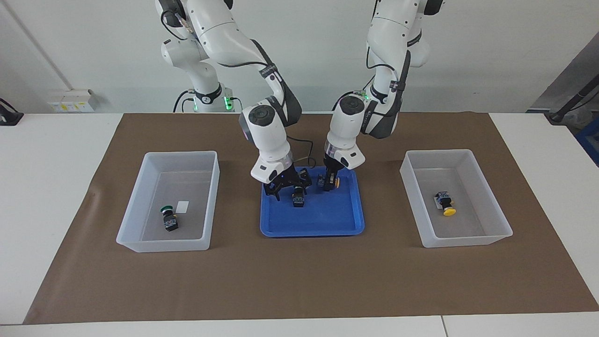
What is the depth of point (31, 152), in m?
1.086
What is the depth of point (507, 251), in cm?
90.7
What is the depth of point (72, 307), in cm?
78.1
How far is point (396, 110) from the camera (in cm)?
79.9
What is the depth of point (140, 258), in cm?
86.4
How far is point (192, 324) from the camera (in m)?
0.768
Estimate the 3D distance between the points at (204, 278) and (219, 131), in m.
0.581
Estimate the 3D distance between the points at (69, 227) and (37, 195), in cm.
19.9
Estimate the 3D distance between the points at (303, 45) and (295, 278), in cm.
132.9
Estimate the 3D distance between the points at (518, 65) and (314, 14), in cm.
137.5
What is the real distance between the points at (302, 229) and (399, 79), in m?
0.534
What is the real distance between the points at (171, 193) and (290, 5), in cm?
112.7
